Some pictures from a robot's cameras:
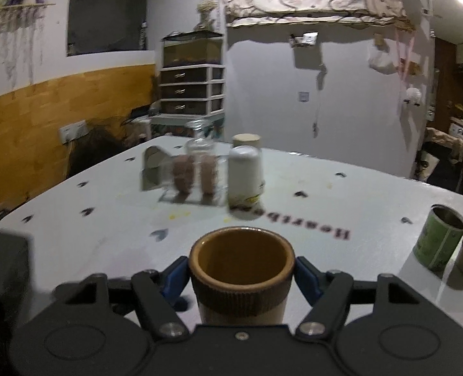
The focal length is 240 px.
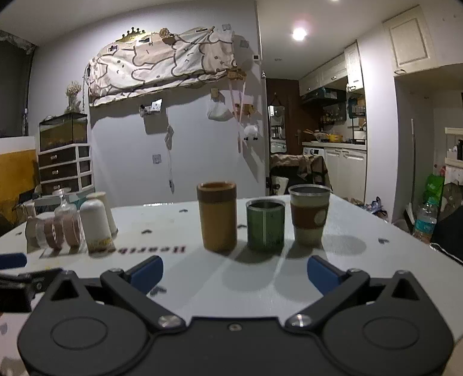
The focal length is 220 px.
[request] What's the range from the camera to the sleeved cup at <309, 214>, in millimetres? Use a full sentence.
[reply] From where the picture was taken, the sleeved cup at <309, 214> is about 379 millimeters away.
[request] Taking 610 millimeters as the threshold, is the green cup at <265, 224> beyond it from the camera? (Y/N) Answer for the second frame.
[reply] N.
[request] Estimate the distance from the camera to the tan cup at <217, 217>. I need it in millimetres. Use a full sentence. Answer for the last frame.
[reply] The z-distance from the camera to the tan cup at <217, 217> is 392 millimeters.
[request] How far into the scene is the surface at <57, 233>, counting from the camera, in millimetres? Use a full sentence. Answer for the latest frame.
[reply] The surface at <57, 233> has a depth from the camera of 383 millimeters.
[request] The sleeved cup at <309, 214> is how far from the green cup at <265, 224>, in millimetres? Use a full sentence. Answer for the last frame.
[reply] The estimated distance from the sleeved cup at <309, 214> to the green cup at <265, 224> is 82 millimeters.
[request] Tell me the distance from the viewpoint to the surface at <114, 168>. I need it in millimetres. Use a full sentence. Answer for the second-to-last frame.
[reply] The surface at <114, 168> lies at roughly 628 millimeters from the camera.
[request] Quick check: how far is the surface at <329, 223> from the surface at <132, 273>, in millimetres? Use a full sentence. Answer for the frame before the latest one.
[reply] A string stretched from the surface at <329, 223> to the surface at <132, 273> would measure 327 millimeters.
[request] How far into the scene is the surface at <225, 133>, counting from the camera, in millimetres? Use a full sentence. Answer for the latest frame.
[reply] Seen from the camera, the surface at <225, 133> lies at a depth of 1312 millimeters.
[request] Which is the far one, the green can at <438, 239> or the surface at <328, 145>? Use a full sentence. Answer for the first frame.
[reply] Of the green can at <438, 239> and the surface at <328, 145>, the more distant from the viewpoint is the surface at <328, 145>.
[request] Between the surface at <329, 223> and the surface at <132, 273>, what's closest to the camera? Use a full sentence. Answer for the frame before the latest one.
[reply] Looking at the surface at <329, 223> and the surface at <132, 273>, what sits nearer the lens is the surface at <132, 273>.
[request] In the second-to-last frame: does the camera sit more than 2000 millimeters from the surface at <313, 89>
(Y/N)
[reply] N.
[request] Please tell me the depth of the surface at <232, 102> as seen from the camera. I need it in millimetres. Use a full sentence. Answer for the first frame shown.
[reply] The camera is separated from the surface at <232, 102> by 1371 millimeters.
